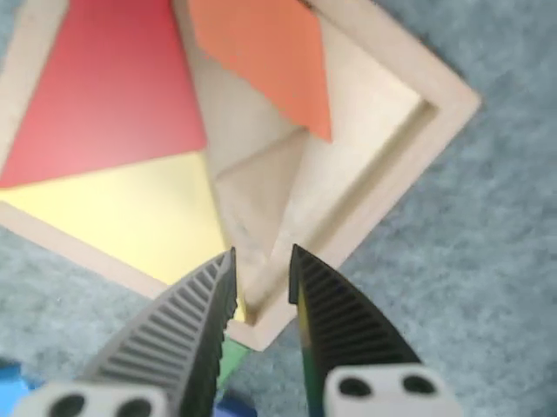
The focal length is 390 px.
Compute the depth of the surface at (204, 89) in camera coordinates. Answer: approx. 0.106m
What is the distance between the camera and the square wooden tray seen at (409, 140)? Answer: approx. 0.115m
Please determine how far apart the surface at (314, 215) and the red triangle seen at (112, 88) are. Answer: approx. 0.070m
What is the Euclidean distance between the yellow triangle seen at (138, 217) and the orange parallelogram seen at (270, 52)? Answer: approx. 0.063m
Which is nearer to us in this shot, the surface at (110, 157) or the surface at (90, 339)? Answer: the surface at (110, 157)
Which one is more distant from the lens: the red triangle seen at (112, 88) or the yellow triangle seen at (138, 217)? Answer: the yellow triangle
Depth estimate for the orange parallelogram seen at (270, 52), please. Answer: approx. 0.101m
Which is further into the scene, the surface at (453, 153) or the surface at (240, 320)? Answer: the surface at (240, 320)
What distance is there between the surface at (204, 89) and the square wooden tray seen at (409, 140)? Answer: approx. 0.060m
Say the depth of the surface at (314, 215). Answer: approx. 0.129m
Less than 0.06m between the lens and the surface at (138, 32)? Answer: no
